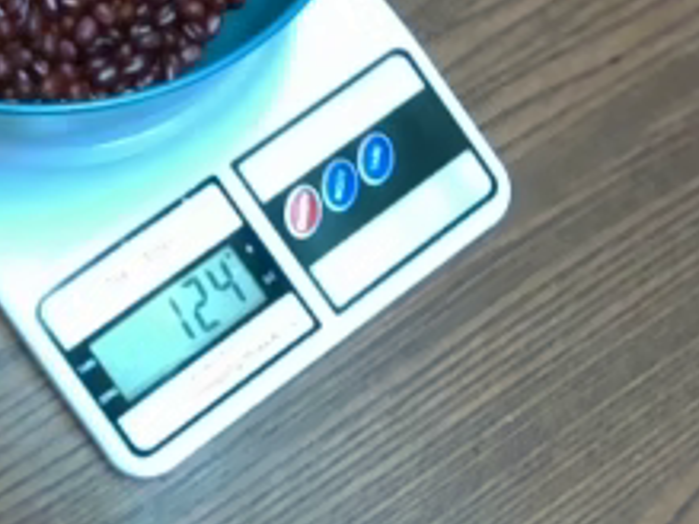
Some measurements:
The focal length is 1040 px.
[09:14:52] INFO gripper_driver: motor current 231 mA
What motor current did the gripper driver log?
231 mA
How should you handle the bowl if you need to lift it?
Keep it level and lift it gently so the beans don't spill.
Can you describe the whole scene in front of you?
A white digital kitchen scale sits at an angle on a wood-grain surface. A blue bowl of dark reddish-brown beans rests on it, partly cut off at the top left. The scale has a lit display and a row of one red and two blue buttons.
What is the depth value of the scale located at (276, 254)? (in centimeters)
31 cm
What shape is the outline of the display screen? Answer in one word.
Rectangular
